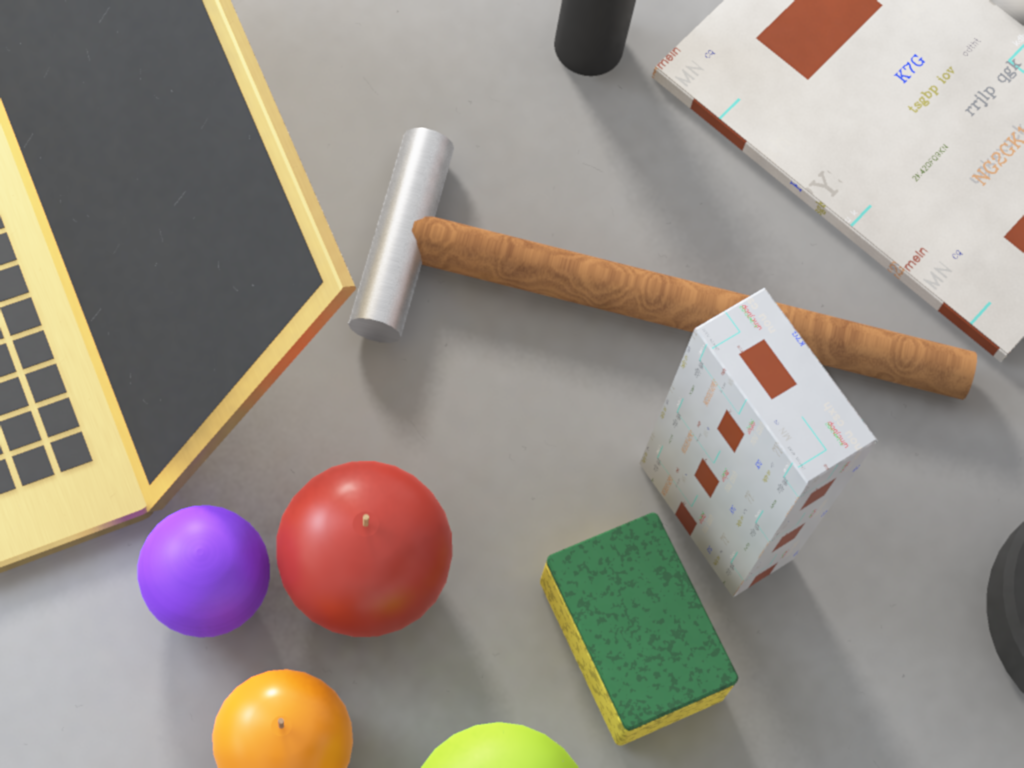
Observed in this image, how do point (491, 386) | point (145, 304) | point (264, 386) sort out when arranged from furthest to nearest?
1. point (491, 386)
2. point (145, 304)
3. point (264, 386)

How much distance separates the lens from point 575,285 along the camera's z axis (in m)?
1.024

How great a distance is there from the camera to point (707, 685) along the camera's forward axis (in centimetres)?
93.5

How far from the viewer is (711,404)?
88.6 cm

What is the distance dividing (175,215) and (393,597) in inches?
7.79

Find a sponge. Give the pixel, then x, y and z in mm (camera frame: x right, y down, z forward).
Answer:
[637,628], at (58, 113, 943)

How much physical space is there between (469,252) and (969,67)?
299 millimetres

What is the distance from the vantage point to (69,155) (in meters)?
0.991

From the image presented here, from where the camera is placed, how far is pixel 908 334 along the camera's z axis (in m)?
1.053

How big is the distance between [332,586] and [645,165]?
0.304 m

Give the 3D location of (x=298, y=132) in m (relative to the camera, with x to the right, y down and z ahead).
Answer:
(-0.112, -0.131, 1.069)

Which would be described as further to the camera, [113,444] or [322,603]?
[113,444]

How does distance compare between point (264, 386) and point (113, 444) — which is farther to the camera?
point (113, 444)

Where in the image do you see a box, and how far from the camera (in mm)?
(753,442), 865 mm

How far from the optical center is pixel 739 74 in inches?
42.96

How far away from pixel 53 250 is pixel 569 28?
28.7 centimetres

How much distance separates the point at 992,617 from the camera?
0.988 m

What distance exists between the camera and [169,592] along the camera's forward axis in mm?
918

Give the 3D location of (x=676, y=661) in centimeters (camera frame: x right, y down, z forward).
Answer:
(7.5, 12.7, 93.9)
